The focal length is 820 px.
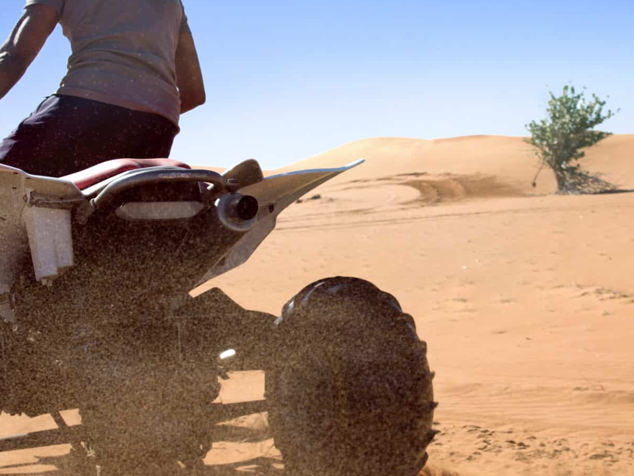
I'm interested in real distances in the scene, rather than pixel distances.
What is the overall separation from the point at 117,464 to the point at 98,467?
84 cm

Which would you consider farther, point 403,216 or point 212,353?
point 403,216

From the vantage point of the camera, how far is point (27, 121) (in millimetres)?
3087

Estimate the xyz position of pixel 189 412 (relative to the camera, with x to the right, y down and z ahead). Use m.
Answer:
(-0.41, 0.57, 2.71)

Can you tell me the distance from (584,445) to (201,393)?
272 centimetres

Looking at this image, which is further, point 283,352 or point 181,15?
point 181,15

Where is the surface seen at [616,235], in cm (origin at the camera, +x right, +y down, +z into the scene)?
(494, -5, 1306)

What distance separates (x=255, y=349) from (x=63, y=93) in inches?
46.1

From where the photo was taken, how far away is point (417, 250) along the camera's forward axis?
13.8m

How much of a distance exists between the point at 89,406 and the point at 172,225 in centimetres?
63

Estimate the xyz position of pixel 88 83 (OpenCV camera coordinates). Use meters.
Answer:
(-0.81, -0.55, 3.05)

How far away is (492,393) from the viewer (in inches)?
238

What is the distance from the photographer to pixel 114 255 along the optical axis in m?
2.74

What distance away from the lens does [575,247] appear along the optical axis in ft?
41.3

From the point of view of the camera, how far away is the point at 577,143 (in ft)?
90.9

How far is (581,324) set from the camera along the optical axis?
8.29 metres

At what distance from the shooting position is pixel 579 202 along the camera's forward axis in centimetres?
1885

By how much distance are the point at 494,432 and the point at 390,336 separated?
244cm

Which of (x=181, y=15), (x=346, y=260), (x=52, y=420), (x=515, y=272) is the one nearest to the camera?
(x=181, y=15)

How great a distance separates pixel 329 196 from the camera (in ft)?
85.9

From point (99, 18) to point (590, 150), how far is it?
43157 mm

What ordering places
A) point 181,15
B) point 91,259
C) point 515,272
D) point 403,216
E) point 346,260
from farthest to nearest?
point 403,216 > point 346,260 > point 515,272 > point 181,15 > point 91,259

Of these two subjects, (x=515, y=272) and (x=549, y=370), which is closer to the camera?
(x=549, y=370)
